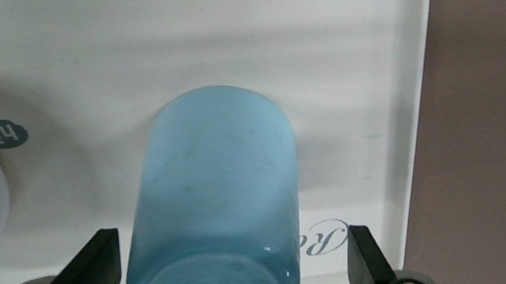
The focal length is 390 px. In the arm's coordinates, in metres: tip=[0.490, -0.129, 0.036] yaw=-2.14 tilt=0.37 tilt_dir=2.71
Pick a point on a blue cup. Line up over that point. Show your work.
Blue cup: pixel (214, 209)
Going straight down, the gripper lands at: (235, 173)
Gap right in the image ≈ -0.005 m
Gap up in the image ≈ 0.041 m (as if seen from straight overhead; perspective puts the point's pixel below the landing spot)
Image right, in the arm's axes = (cos(yaw), sin(yaw)) = (cos(-2.14), sin(-2.14)) = (-0.539, -0.842)
Image up, in the arm's axes = (-sin(yaw), cos(yaw)) = (0.842, -0.539)
Move = gap right × image right + gap up × image up = -0.005 × (-0.539, -0.842) + 0.041 × (0.842, -0.539) = (0.037, -0.018) m
New position = tip + move = (0.490, -0.129) + (0.037, -0.018) = (0.527, -0.147) m
Distance to move = √(0.037² + (-0.018)²) = 0.041 m
Already lined up (within 0.02 m)? 0.041 ≥ 0.02, so no
